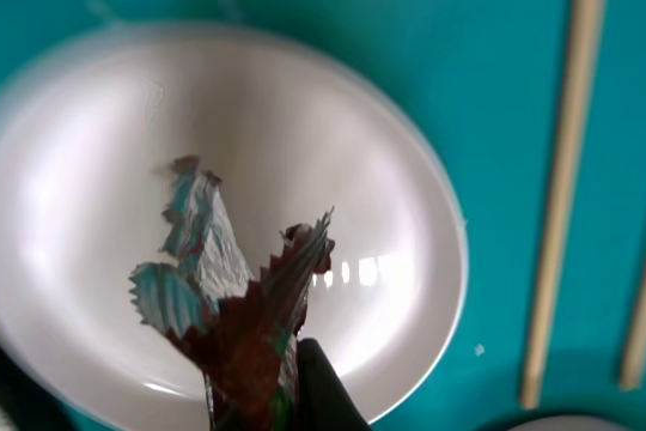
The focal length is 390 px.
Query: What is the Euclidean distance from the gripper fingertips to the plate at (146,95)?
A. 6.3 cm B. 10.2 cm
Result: B
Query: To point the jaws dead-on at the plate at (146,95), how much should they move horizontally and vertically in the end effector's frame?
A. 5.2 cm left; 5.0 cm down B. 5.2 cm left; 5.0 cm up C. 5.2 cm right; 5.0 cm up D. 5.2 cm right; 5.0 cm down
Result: B
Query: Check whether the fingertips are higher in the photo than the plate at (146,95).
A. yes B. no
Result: B
